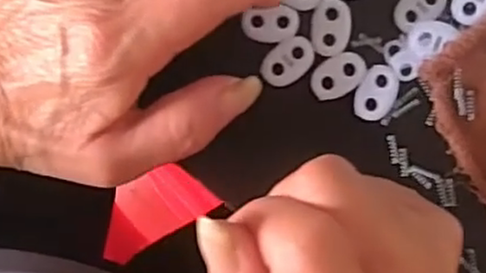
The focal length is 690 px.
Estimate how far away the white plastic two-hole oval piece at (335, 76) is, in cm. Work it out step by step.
Edges: (313, 92), (363, 59)
True size: about 2.4 cm
Size in pixels = sqrt((363 - 313)^2 + (92 - 59)^2) = 60 px
Distance from the camera = focal length * true size / size in pixels = 690 * 2.4 / 60 = 27.6 cm
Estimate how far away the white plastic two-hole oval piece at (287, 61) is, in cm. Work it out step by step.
Edges: (266, 82), (309, 41)
True size: about 2.4 cm
Size in pixels = sqrt((309 - 266)^2 + (82 - 41)^2) = 59 px
Distance from the camera = focal length * true size / size in pixels = 690 * 2.4 / 59 = 28.1 cm
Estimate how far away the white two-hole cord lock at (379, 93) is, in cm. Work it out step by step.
Edges: (376, 65), (376, 121)
True size: about 2.3 cm
Size in pixels = 121 - 65 = 56 px
Distance from the camera = focal length * true size / size in pixels = 690 * 2.3 / 56 = 28.3 cm
